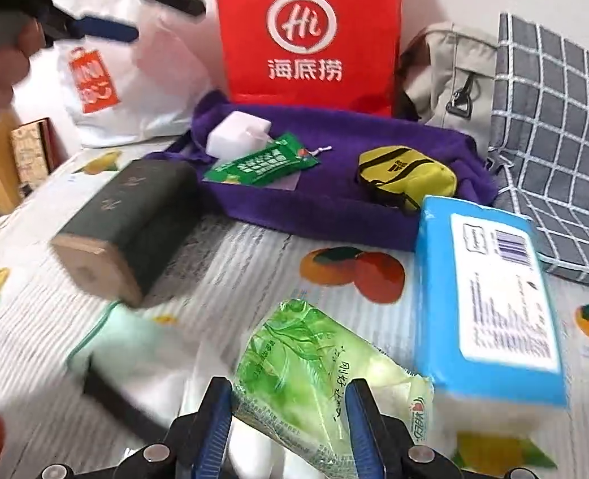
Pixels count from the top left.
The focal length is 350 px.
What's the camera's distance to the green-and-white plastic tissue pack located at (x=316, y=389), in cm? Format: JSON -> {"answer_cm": 11.9}
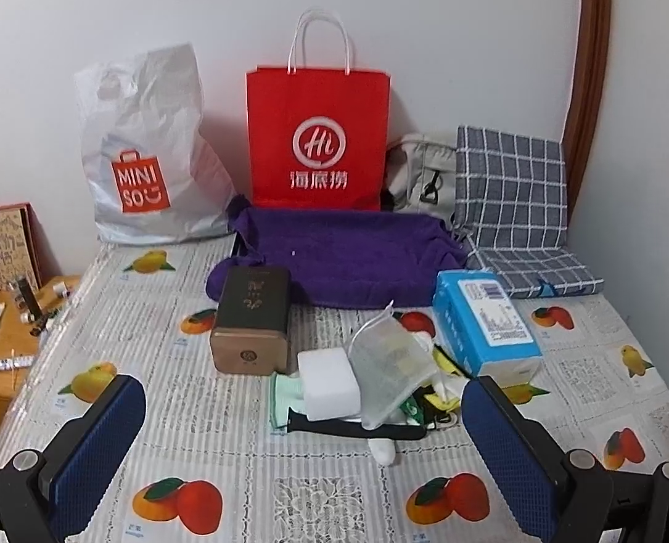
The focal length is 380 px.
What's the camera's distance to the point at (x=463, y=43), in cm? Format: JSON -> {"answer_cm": 61.8}
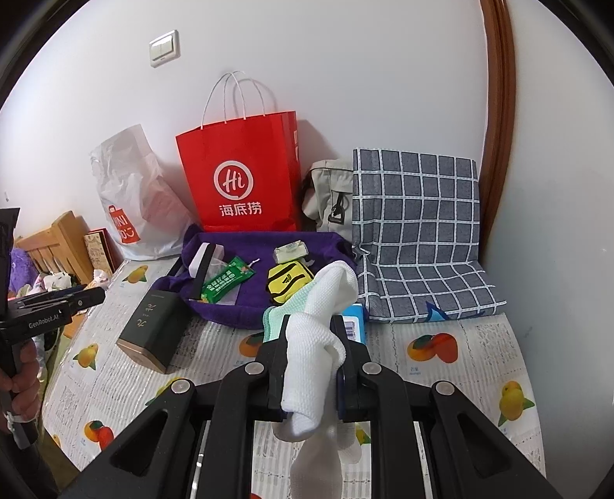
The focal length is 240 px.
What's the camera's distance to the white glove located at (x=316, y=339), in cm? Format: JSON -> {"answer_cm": 8.4}
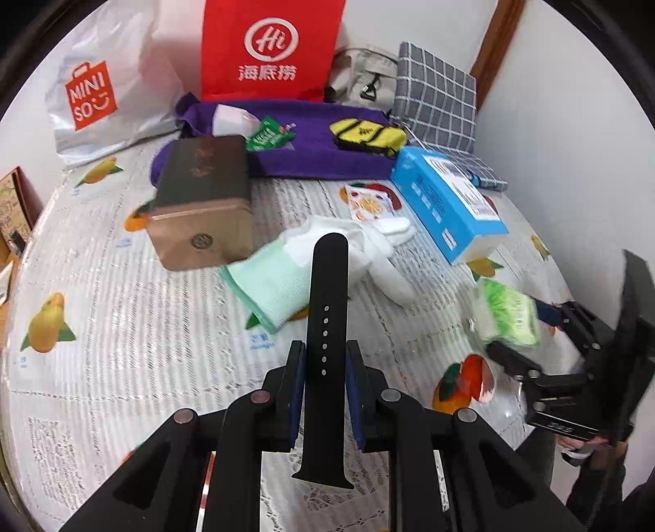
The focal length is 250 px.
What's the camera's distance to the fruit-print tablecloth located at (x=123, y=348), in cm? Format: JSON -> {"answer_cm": 14.2}
